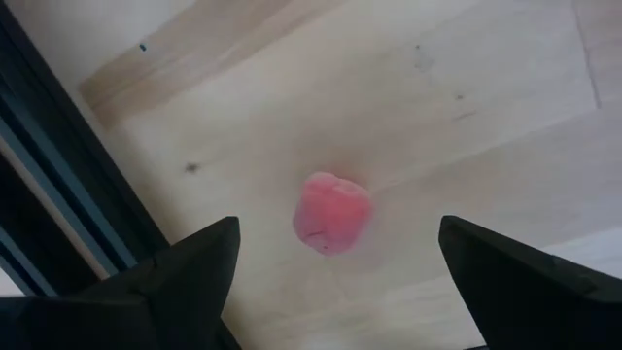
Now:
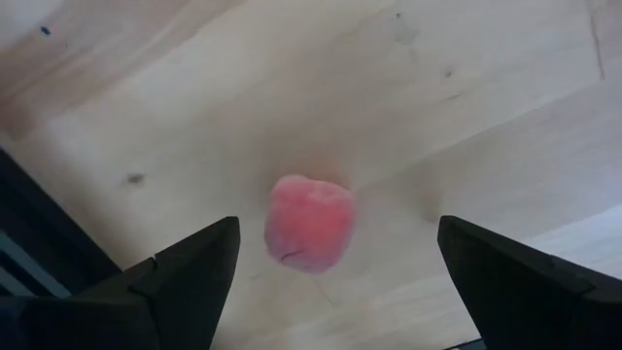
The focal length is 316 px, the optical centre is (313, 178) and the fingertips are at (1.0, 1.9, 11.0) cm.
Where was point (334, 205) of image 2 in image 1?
[354, 198]
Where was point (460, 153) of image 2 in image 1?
[469, 165]
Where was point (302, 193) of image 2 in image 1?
[329, 185]
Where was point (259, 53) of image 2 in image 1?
[306, 71]
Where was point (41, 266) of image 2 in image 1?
[112, 230]
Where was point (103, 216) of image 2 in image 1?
[162, 196]
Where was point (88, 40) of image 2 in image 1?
[175, 54]
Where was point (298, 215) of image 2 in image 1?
[324, 202]
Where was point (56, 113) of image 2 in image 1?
[137, 112]
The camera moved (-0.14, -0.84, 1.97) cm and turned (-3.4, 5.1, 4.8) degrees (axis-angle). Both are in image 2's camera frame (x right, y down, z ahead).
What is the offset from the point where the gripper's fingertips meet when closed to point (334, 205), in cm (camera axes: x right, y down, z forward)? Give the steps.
Same point in image 1: (354, 198)
Lens distortion: small
Without the rotation = (354, 198) rotated by (3.4, -5.1, -4.8) degrees = (326, 177)
Shift in y = 177 - 205 = -28 px
Pixels from centre = 177 - 178 = -1 px
Depth = (focal length * move down - pixels from centre * move ahead) / shift = (316 * (-0.84) - (-1) * 1.97) / (-28) = (-265.44 - (-1.97)) / (-28) = -263.47 / (-28) = 9.4 cm
Right of the camera = (x - centre x) * depth / focal length = (334 - 313) * 9.4 / 316 = 0.6 cm
Down from the camera = (y - centre y) * depth / focal length = (205 - 178) * 9.4 / 316 = 0.8 cm
Offset = (right, down, depth) - fingertips = (0.6, 0.8, 9.4) - (1.0, 1.9, 11.0) = (-0.4, -1.1, -1.6) cm
Between the fingers? maybe
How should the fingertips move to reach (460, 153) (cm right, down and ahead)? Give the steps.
Same point in image 1: (469, 165)
Lens distortion: small
Without the rotation = (469, 165) rotated by (3.4, -5.1, -4.8) degrees = (434, 136)
Shift in x = 434 - 460 = -26 px
Pixels from centre = 434 - 313 = 121 px
Depth = (focal length * move right - pixels from centre * move ahead) / shift = (316 * (-0.14) - 121 * 1.97) / (-26) = (-44.24 - 238.37) / (-26) = -282.61 / (-26) = 10.9 cm
Right of the camera = (x - centre x) * depth / focal length = (460 - 313) * 10.9 / 316 = 5.1 cm
Down from the camera = (y - centre y) * depth / focal length = (153 - 178) * 10.9 / 316 = -0.9 cm
Offset = (right, down, depth) - fingertips = (5.1, -0.9, 10.9) - (1.0, 1.9, 11.0) = (4.1, -2.8, -0.1) cm
Between the fingers? no
